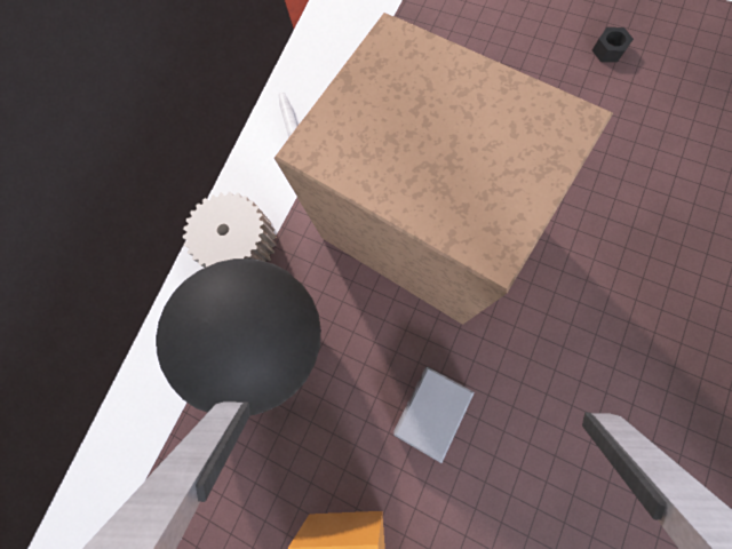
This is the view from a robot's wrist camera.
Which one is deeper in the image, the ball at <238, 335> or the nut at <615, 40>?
the nut
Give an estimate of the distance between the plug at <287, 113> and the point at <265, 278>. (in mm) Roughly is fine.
roughly 122 millimeters
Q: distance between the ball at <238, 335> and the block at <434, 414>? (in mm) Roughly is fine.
roughly 91 millimeters
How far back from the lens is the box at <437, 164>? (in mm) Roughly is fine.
roughly 120 millimeters
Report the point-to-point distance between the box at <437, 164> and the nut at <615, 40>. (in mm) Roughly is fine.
roughly 184 millimeters
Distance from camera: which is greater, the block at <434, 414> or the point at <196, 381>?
the block at <434, 414>
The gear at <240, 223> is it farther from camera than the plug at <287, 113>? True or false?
false
